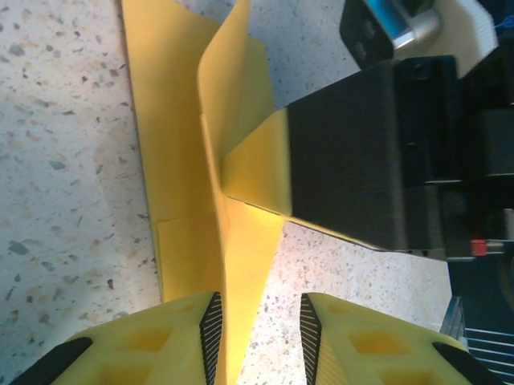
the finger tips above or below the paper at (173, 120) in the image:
below
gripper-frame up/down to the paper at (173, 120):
4.0 cm up
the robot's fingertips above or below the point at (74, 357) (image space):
above
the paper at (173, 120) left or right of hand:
left
